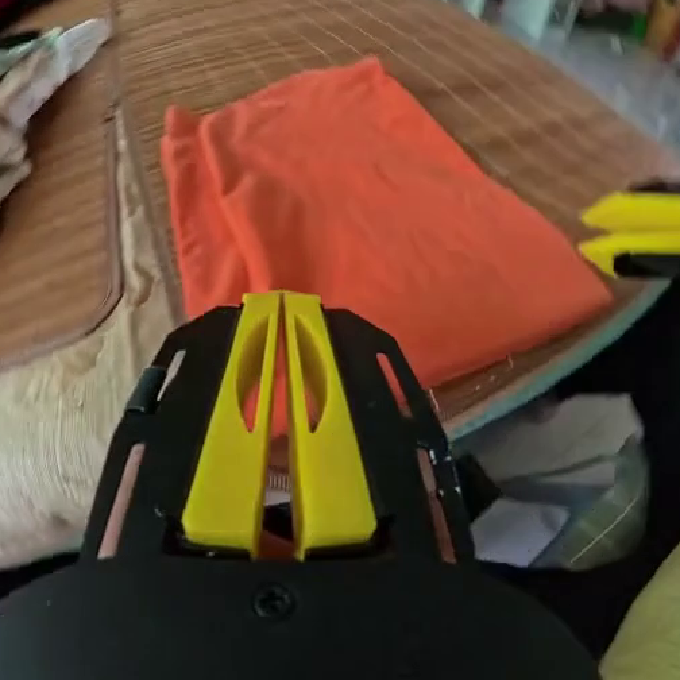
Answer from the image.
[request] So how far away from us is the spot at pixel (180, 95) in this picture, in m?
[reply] Roughly 0.516 meters.
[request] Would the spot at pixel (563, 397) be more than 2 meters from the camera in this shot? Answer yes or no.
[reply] No
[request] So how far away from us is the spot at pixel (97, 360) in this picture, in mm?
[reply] About 298 millimeters from the camera.
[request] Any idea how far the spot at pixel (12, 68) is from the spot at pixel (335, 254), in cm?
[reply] roughly 70.9 centimeters
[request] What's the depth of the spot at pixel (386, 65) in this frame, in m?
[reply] Roughly 0.594 meters from the viewpoint.
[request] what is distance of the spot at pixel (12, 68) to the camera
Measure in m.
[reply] Close to 0.404 meters.
